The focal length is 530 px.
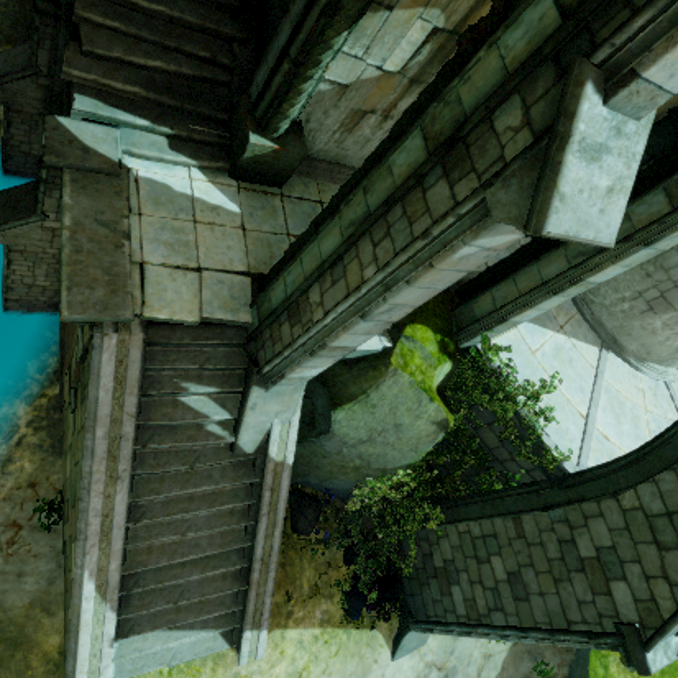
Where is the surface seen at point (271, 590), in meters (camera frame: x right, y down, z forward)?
(-1.15, 4.28, 9.35)

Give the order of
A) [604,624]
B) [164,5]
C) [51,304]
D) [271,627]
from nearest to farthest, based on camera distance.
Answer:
[604,624] → [164,5] → [271,627] → [51,304]

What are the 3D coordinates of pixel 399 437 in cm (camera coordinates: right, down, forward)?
(112, 178, 982)

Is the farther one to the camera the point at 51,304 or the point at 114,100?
the point at 51,304

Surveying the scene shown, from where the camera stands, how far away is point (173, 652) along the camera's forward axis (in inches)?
351

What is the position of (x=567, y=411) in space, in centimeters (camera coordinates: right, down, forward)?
(471, 145, 1092)

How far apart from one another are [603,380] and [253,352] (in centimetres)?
831

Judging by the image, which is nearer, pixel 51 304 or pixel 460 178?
pixel 460 178

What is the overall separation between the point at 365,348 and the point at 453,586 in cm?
477

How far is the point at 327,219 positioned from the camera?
6.00 meters

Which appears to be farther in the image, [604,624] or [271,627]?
[271,627]

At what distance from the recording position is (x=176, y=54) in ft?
26.8

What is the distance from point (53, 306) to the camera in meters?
11.0

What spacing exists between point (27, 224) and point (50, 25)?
356 centimetres

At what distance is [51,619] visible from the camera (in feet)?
27.9

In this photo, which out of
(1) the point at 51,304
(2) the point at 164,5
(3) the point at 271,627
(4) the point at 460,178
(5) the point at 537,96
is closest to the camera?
(5) the point at 537,96

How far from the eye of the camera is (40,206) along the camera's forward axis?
311 inches

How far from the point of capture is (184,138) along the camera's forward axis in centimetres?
816

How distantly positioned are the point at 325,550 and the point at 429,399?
3949 millimetres

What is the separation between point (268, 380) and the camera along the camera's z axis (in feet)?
25.7

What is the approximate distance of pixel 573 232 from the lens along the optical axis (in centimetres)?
377

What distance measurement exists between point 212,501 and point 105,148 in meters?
5.56

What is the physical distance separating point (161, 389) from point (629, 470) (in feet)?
21.4
